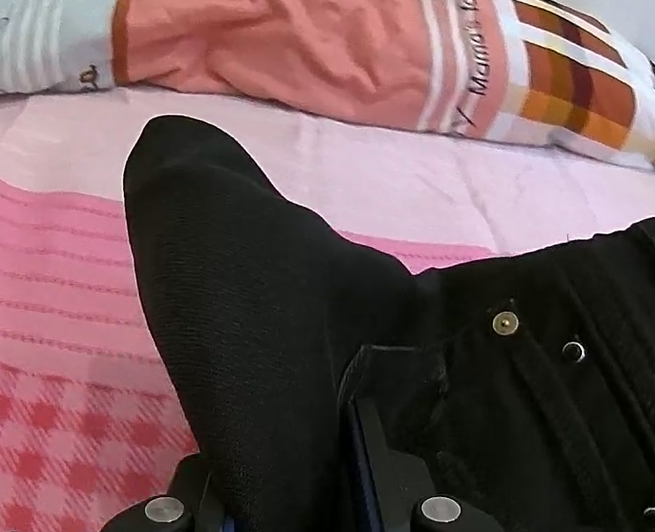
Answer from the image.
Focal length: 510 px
Operator: I'd like the distance from the camera to the spot at (524,298). [cm]
Robot: ~17.2 cm
Operator: How far away does the spot at (235,91) sit from the point where this was shot in cm?
Robot: ~42.1 cm
Operator: I need to know which of the spot at (62,98) and the spot at (1,204) is farther from the camera.
Robot: The spot at (62,98)
Operator: I want to know how far the spot at (445,36) is from the camera. [cm]
Robot: ~41.5 cm
